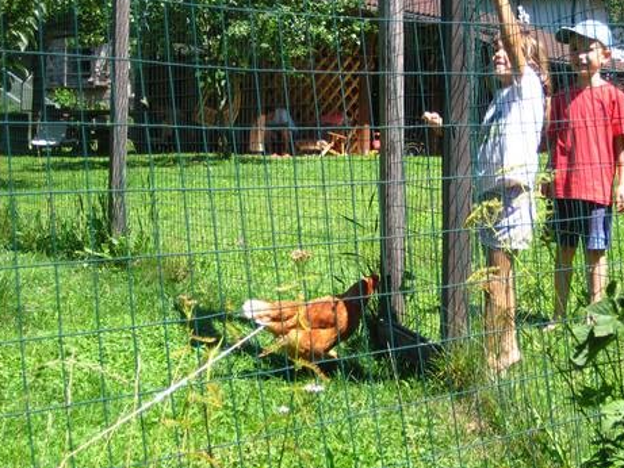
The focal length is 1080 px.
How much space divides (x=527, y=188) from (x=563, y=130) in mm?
794

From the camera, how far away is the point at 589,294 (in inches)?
179

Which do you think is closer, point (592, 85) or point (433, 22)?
point (433, 22)

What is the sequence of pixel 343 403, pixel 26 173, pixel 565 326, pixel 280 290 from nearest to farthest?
pixel 280 290 → pixel 565 326 → pixel 343 403 → pixel 26 173

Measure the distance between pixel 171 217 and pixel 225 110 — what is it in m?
4.66

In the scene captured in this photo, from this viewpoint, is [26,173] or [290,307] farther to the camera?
[26,173]

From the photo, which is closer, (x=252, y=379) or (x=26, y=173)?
(x=252, y=379)

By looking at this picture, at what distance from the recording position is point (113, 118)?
7.67m

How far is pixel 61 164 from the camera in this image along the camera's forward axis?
6858 mm

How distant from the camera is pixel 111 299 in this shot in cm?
650

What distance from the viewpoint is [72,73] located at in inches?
147

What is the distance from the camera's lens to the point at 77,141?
5.94 meters

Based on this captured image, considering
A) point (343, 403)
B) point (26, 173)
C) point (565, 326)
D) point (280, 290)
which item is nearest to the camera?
point (280, 290)

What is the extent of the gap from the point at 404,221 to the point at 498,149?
1.01 meters

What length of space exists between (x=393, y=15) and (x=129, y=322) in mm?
2155

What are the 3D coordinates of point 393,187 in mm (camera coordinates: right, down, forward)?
(407, -234, 5405)

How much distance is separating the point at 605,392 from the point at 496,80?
1854 mm

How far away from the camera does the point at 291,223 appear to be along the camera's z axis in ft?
27.2

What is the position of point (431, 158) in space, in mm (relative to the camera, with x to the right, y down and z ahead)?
(540, -341, 4884)

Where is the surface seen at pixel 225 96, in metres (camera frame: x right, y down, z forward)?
(-0.37, -0.59, 4.64)

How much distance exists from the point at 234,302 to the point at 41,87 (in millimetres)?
3025

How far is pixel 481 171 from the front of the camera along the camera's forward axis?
4.52 m

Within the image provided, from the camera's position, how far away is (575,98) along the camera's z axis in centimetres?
508
